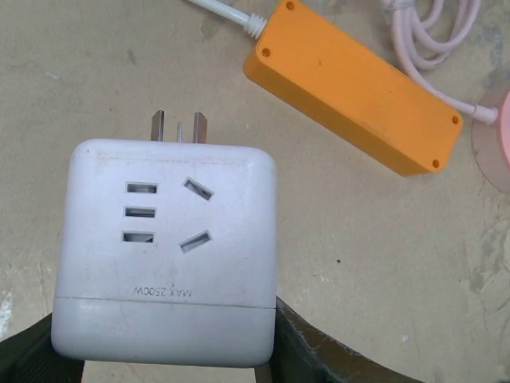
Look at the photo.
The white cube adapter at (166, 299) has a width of 5 centimeters.
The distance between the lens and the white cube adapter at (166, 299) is 10 centimeters.
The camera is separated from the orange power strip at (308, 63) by 27 centimeters.
